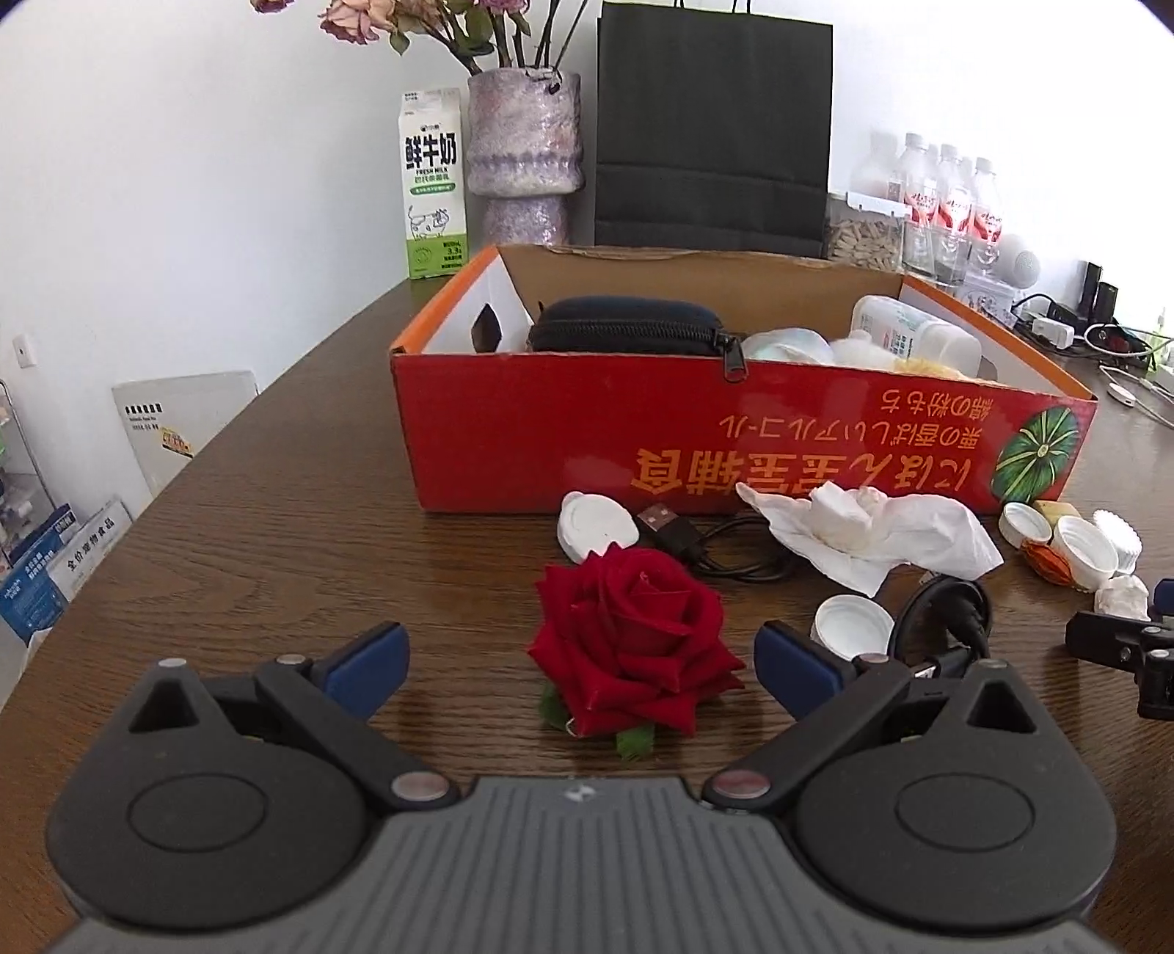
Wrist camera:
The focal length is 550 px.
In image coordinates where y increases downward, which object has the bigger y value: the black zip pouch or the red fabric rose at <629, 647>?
the red fabric rose
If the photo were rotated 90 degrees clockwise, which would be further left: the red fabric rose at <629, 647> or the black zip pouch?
the red fabric rose
